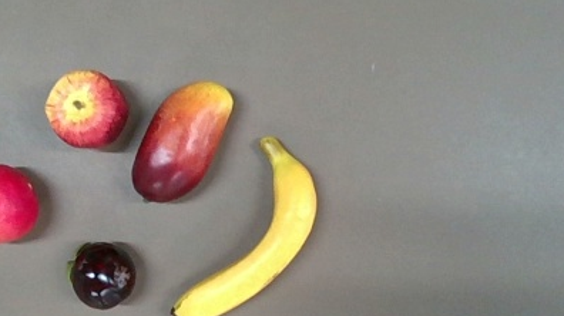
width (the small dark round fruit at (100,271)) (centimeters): 6
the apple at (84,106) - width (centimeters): 7
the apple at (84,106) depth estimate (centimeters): 47
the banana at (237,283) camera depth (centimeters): 50
